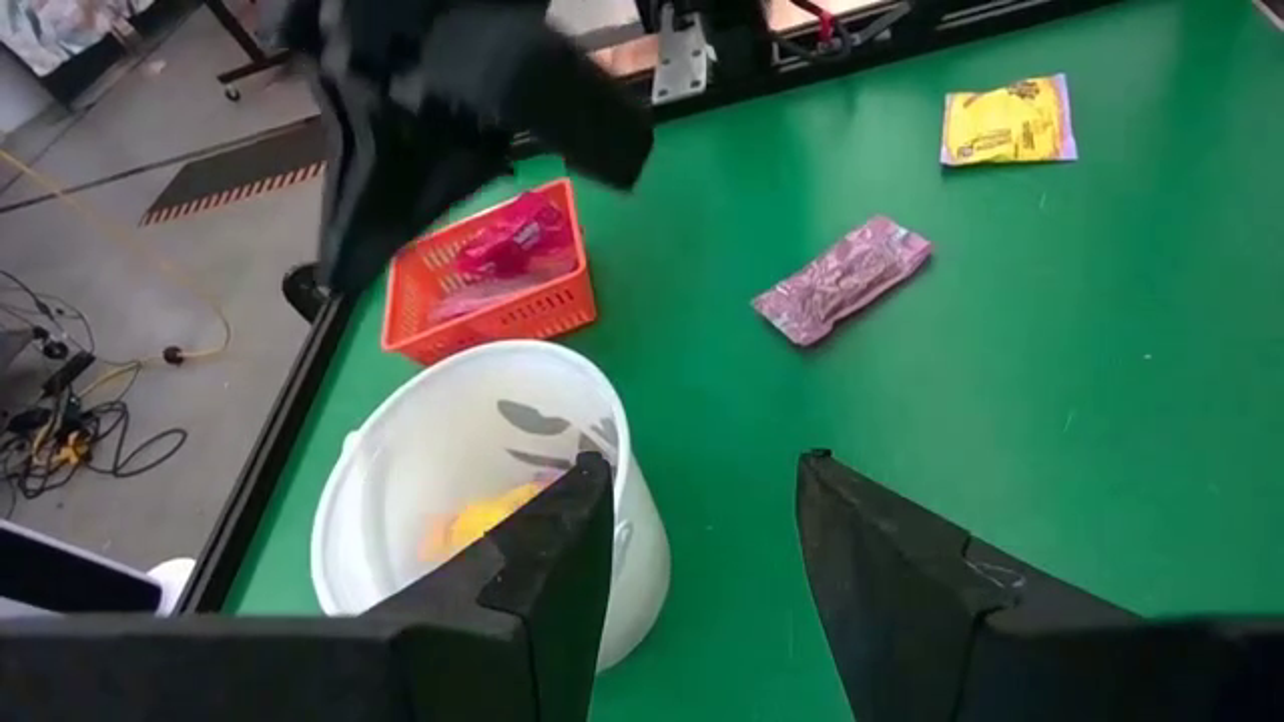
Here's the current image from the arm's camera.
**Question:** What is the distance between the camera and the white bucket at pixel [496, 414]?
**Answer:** 0.342 m.

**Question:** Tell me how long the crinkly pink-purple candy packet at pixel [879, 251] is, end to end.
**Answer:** 0.110 m.

